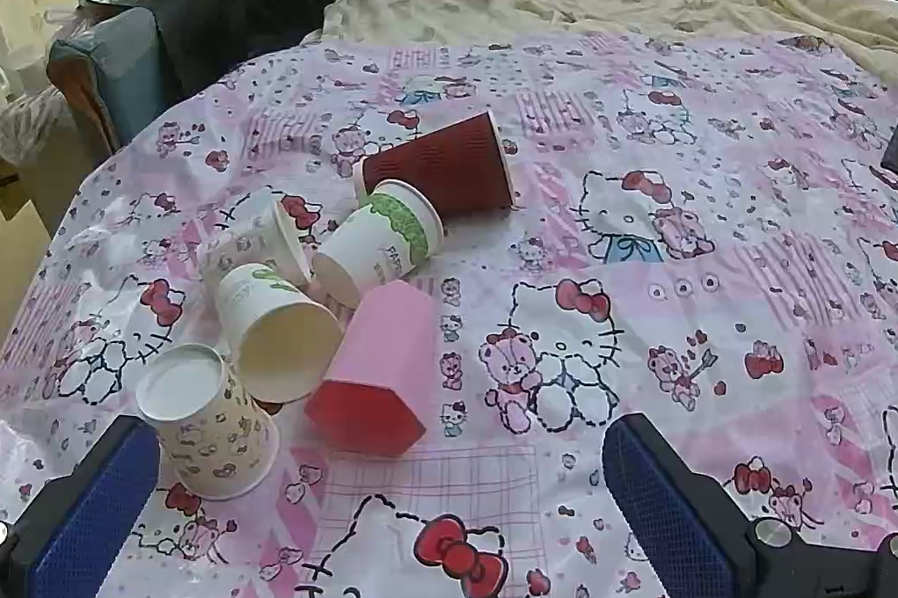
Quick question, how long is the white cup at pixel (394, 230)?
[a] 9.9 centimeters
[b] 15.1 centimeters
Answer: a
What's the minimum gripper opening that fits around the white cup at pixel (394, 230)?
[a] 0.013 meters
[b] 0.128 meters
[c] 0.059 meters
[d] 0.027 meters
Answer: c
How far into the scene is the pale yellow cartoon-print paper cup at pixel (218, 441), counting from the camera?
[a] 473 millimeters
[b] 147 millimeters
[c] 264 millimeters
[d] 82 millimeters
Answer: c
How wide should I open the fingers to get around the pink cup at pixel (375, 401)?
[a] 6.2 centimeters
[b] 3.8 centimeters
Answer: a
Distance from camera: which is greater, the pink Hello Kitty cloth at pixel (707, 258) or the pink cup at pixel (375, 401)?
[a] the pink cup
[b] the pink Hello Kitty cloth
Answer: b
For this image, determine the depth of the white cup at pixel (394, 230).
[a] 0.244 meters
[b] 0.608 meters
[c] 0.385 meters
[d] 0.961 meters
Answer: c
